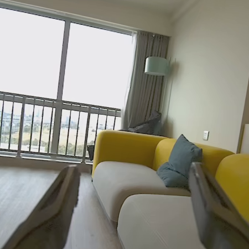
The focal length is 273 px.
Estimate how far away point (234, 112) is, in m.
1.789
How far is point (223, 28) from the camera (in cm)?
210.0
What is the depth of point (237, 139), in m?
1.721
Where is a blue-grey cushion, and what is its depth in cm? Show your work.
Location: (179, 170)
Edge pixels: (167, 187), (195, 144)
Span in pixels = √((195 − 167)² + (187 − 144)²) = 51 px
Physical span ≈ 30.9 cm
Distance = focal length × physical span ÷ span in pixels = 273 × 30.9 ÷ 51 = 165.4 cm
